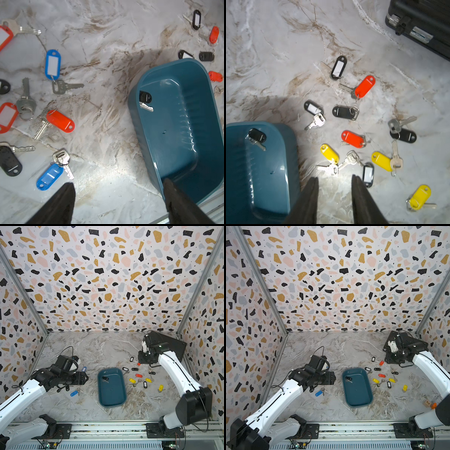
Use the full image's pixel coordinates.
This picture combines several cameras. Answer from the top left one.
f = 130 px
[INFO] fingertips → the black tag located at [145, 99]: 19.6cm
